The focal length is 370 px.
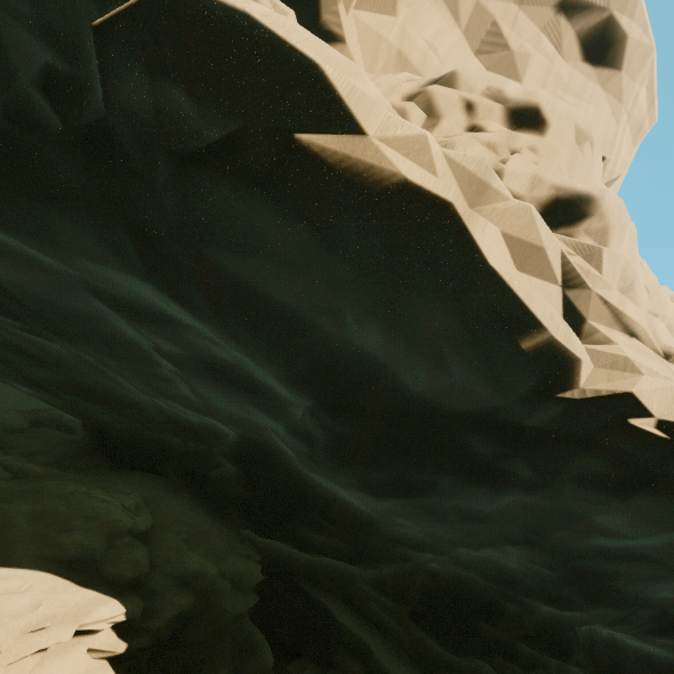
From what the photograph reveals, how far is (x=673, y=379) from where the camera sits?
4.63 m

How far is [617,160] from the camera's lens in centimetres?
1761

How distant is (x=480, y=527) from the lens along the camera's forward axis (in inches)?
278

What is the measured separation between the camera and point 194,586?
6574 millimetres

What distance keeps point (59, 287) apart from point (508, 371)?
589 cm

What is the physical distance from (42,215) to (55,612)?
463 centimetres

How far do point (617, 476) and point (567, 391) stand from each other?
4.60 feet

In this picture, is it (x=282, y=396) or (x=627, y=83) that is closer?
(x=282, y=396)

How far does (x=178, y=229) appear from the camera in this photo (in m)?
3.47

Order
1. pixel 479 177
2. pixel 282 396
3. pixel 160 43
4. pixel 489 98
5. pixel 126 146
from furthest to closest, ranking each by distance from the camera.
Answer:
pixel 489 98, pixel 282 396, pixel 479 177, pixel 126 146, pixel 160 43

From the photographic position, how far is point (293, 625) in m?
12.6

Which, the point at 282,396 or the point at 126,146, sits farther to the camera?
the point at 282,396

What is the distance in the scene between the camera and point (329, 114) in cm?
274

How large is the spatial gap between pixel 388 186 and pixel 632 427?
4095 millimetres

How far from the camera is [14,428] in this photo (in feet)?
36.0

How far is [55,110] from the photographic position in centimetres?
306

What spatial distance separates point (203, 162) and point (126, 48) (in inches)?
33.3

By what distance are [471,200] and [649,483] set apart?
416 centimetres

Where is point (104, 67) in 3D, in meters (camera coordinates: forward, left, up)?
(2.68, 1.72, 1.99)

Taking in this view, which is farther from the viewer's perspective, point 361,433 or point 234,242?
point 361,433

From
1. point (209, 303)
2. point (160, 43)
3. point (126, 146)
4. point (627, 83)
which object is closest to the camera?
point (160, 43)

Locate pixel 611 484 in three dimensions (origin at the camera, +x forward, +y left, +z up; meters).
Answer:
(4.78, -3.58, -1.93)

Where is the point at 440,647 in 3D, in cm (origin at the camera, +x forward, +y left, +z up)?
(1069, -299, -898)
